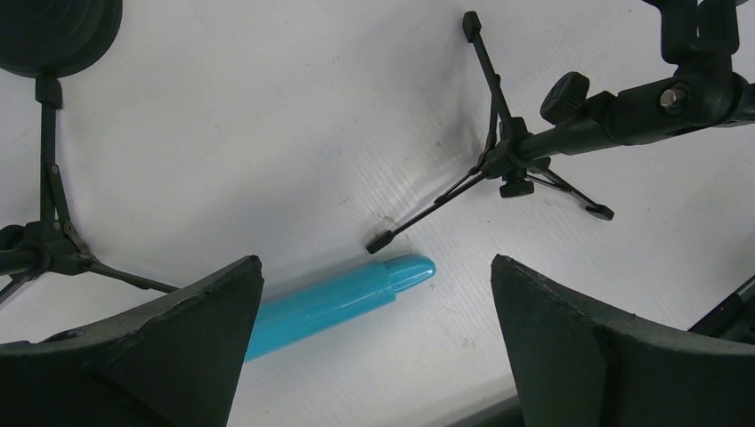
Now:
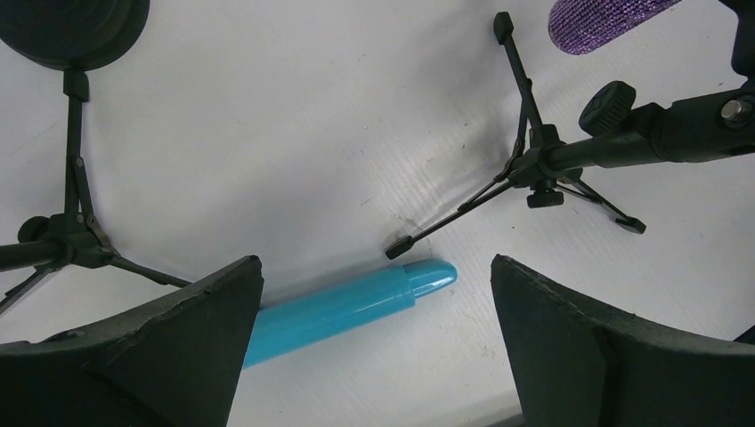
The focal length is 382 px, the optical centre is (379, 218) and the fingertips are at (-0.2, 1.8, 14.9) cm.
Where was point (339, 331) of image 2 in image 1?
[323, 328]
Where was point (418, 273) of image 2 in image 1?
[397, 268]
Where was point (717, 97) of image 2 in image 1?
[656, 85]
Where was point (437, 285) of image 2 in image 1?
[417, 279]
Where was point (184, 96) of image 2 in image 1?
[161, 101]
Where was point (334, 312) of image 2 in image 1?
[317, 309]
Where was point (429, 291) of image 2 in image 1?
[409, 285]
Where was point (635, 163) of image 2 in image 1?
[594, 148]
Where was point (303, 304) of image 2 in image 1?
[287, 303]
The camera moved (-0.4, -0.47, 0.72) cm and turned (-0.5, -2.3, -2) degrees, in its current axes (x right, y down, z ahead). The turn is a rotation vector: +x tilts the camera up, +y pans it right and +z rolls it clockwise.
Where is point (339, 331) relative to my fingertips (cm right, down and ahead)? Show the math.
In image 1: (323, 328)
Lens distortion: small
With the camera's turn undone = (323, 328) rotated by (0.5, 2.3, 2) degrees = (335, 322)
Shift in y = 322 - 331 = -9 px, too small to triangulate
Depth: about 27.1 cm
Right of the camera = (x - centre x) * depth / focal length = (339 - 379) * 27.1 / 382 = -2.8 cm
Down from the camera = (y - centre y) * depth / focal length = (331 - 218) * 27.1 / 382 = 8.0 cm
Offset = (right, down, depth) - fingertips = (-2.8, 8.0, 27.1) - (-0.2, 1.8, 14.9) = (-2.6, 6.2, 12.2) cm
Between the fingers? no
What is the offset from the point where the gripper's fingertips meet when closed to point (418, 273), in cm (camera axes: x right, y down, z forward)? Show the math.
In image 1: (397, 268)
Lens distortion: small
With the camera's turn undone = (397, 268) rotated by (0.5, 2.3, 2) degrees = (411, 266)
Shift in x = 411 - 418 = -7 px, too small to triangulate
Depth: about 27.8 cm
Right of the camera = (x - centre x) * depth / focal length = (418 - 379) * 27.8 / 382 = 2.8 cm
Down from the camera = (y - centre y) * depth / focal length = (273 - 218) * 27.8 / 382 = 4.0 cm
Offset = (right, down, depth) - fingertips = (2.8, 4.0, 27.8) - (-0.2, 1.8, 14.9) = (3.0, 2.2, 12.9) cm
Between the fingers? no
